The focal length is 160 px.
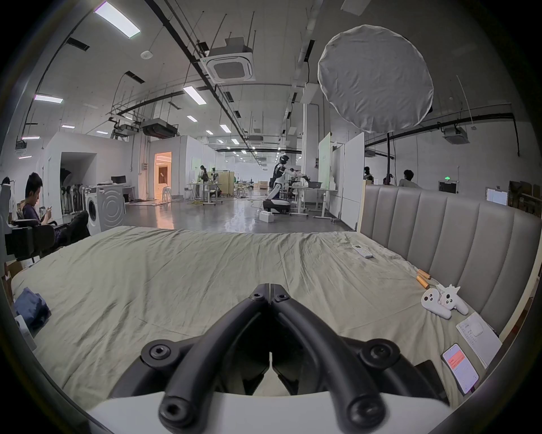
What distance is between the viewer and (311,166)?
5.626 m

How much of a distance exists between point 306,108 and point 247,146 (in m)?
3.236

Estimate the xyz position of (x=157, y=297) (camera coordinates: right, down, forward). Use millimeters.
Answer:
(-329, 233, 350)

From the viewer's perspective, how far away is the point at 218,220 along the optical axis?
3.432m

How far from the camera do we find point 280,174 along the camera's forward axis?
396.3 centimetres

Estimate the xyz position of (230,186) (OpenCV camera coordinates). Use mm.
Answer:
(-1847, -1403, 6973)

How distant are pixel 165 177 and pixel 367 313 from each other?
8.205 m

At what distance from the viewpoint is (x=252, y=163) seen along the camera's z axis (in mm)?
7123

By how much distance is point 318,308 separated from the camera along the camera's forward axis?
376 millimetres

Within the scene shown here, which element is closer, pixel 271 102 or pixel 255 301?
pixel 255 301

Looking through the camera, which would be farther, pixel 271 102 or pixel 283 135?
pixel 283 135

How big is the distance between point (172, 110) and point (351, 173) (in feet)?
24.640

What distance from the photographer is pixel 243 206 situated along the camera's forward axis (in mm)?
5121

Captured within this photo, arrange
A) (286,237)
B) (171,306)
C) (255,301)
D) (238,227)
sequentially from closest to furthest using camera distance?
(255,301) < (171,306) < (286,237) < (238,227)

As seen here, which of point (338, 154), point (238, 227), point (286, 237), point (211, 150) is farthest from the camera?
point (211, 150)

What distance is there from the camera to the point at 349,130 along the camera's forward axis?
5909 millimetres

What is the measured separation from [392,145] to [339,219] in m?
6.836

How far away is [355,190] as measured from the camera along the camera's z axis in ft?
8.539

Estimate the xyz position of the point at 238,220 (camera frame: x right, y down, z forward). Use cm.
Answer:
(-70.9, 7.2, 346.8)

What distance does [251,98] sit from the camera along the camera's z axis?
5.707m

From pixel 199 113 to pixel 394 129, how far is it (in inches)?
307.34

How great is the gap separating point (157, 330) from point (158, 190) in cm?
789.2

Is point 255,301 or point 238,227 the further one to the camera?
point 238,227
